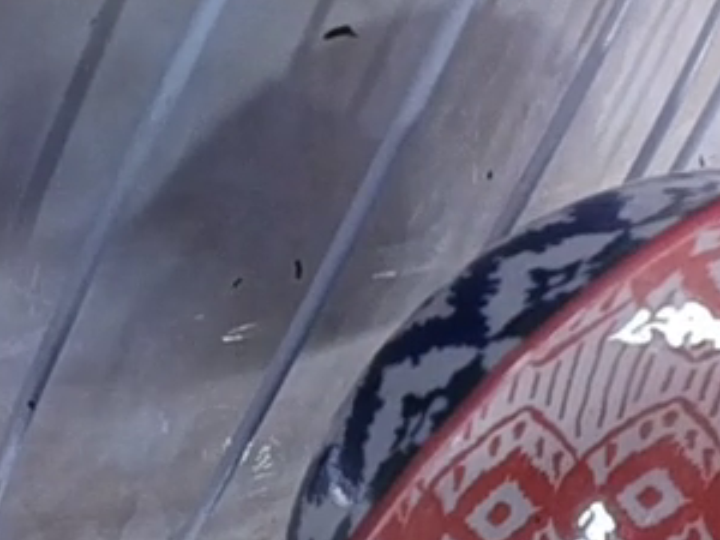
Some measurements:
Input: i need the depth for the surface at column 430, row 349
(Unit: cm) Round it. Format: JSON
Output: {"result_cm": 9}
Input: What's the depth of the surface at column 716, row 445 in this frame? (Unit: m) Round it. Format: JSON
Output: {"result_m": 0.14}
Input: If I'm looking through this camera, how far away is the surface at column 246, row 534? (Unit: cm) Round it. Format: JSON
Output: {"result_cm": 17}
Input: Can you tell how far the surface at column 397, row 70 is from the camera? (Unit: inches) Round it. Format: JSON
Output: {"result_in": 5}
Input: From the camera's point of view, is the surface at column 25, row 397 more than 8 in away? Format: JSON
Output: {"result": false}
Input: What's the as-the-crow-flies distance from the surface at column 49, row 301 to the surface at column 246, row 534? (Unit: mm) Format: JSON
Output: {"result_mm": 84}
